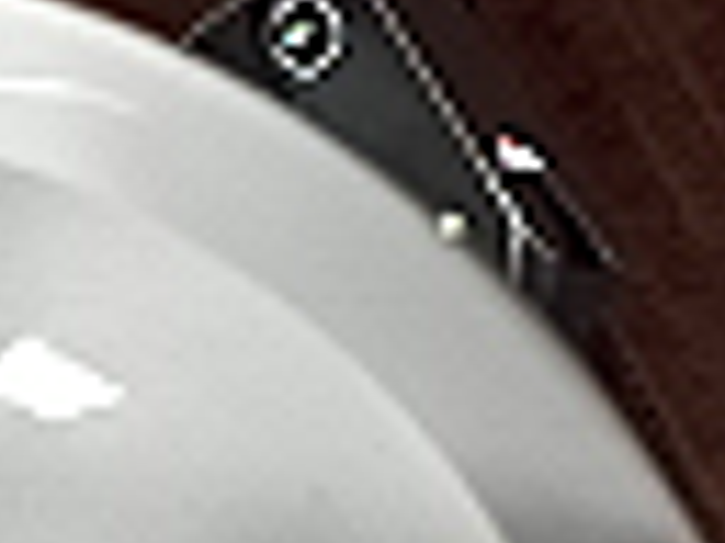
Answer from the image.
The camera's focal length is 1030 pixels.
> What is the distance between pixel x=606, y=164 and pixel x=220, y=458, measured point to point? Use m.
approximately 0.795 meters
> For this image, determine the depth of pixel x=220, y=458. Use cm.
approximately 17.0 centimeters
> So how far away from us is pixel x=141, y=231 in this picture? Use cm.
approximately 16.0 centimeters
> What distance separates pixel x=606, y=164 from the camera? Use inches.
approximately 36.0 inches
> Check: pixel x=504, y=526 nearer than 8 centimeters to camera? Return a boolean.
false
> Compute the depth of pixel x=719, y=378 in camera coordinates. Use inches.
approximately 36.5 inches
